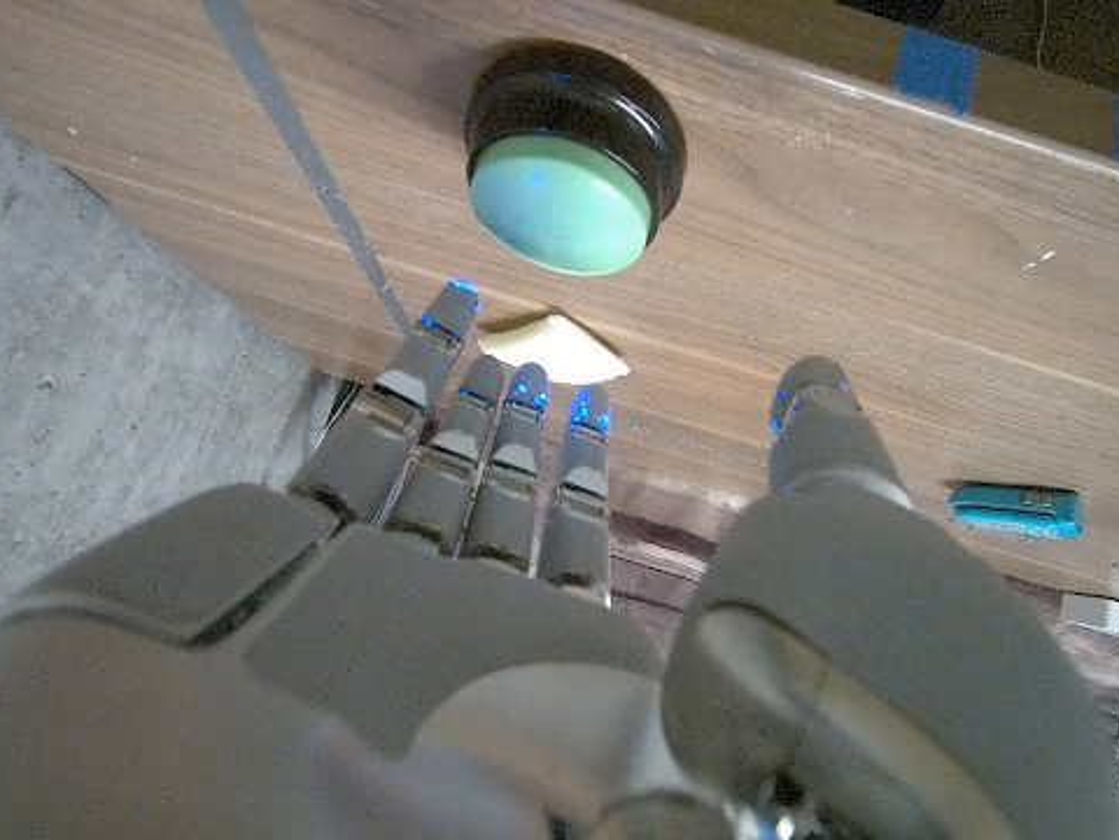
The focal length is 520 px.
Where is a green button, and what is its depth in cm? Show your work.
Location: (562, 206)
Endpoints: (475, 176), (647, 233)
Size in the image = √((647 - 475)² + (233 - 176)²) = 181 px
Physical size ≈ 6.5 cm
Depth = focal length × physical size / size in the image = 520 × 6.5 / 181 = 18.7 cm
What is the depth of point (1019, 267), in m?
0.201
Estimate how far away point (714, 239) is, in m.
0.237
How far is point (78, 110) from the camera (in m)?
0.284
